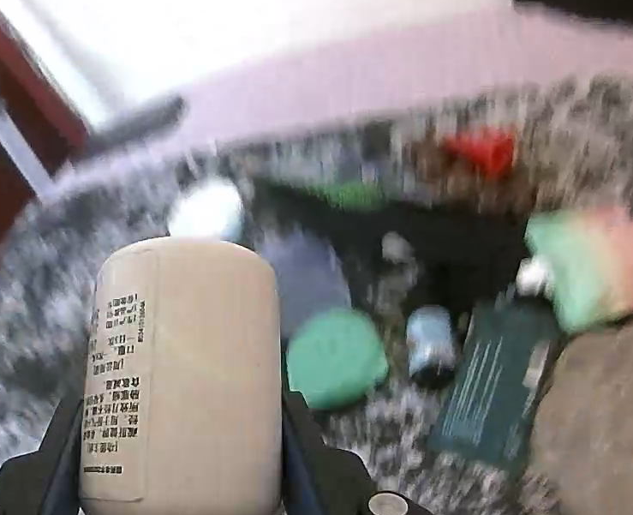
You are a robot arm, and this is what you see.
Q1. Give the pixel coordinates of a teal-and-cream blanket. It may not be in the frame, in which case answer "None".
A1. None

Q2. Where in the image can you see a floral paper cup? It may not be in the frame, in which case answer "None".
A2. None

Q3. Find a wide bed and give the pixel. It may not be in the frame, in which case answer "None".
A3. None

